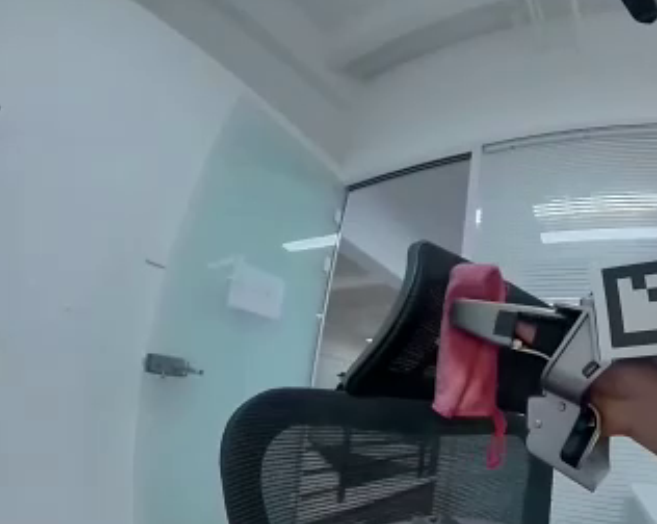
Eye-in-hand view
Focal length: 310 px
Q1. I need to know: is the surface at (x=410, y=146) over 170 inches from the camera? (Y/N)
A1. N

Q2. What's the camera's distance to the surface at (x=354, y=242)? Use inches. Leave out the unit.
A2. 79.1

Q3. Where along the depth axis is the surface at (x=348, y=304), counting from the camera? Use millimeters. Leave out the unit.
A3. 1862

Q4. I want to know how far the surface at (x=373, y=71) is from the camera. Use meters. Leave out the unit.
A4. 2.597

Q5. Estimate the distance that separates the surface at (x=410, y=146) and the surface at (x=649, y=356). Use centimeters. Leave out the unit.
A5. 200.5

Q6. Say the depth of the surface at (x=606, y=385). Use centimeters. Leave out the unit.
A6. 13.3

